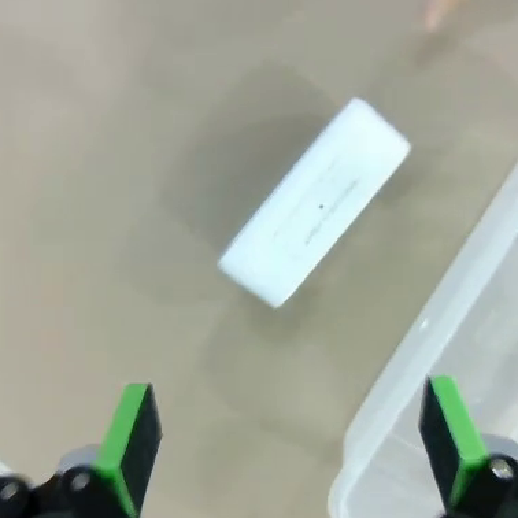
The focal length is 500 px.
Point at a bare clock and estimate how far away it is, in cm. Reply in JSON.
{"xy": [314, 203], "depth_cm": 29.5}
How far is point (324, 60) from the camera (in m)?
0.356
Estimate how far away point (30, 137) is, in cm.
36.0
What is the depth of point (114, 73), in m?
0.356
